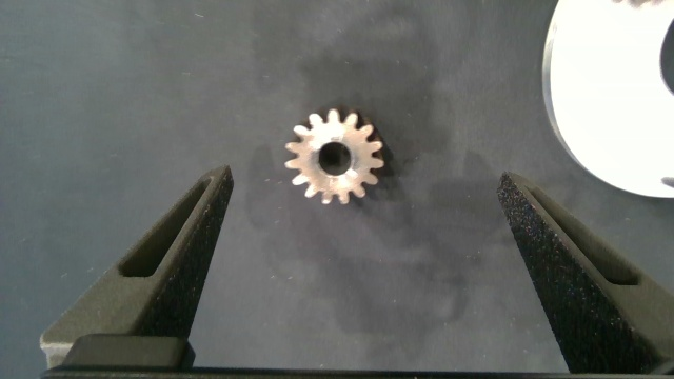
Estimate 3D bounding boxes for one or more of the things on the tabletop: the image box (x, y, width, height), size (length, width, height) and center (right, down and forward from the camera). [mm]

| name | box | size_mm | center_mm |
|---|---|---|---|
| small metal gear | [285, 109, 99, 95] | [41, 39, 25] | [-1, -17, 163] |

